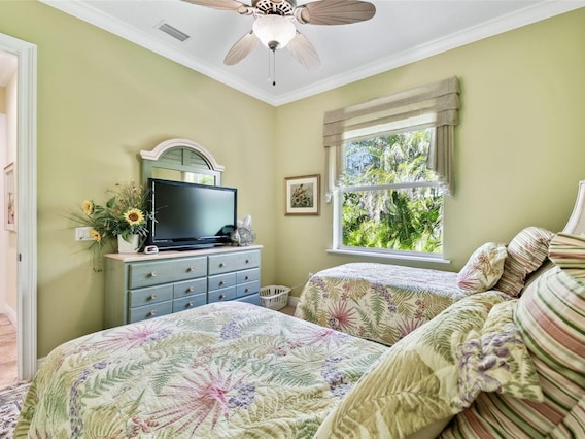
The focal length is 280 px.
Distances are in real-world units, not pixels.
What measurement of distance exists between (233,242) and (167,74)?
196cm

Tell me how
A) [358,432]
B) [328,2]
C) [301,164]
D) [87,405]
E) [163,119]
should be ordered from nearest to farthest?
[358,432] → [87,405] → [328,2] → [163,119] → [301,164]

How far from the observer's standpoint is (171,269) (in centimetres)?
253

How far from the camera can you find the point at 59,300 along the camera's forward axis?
2341 mm

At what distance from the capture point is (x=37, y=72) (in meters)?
2.23

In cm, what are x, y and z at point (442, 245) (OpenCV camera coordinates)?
(159, 28, 291)

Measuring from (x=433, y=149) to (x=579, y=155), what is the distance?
43.9 inches

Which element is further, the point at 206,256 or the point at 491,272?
the point at 206,256

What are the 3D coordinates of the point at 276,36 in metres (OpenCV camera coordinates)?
(-0.10, -1.23, 1.89)

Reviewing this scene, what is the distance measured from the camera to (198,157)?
3234 millimetres

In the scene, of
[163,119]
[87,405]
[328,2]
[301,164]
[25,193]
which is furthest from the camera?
[301,164]

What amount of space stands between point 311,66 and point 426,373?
2.61 metres

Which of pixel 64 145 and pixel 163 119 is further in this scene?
pixel 163 119

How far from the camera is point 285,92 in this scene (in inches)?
158

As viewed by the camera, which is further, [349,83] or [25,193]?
[349,83]

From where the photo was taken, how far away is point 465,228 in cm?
274

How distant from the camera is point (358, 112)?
3.37 metres

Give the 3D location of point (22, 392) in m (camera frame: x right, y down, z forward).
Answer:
(-1.92, 1.23, 2.05)

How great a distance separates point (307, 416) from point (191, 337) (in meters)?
0.71

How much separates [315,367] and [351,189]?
2794 millimetres

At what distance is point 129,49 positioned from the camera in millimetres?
2751

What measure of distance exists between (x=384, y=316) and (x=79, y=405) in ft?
6.46

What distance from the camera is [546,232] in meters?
1.81
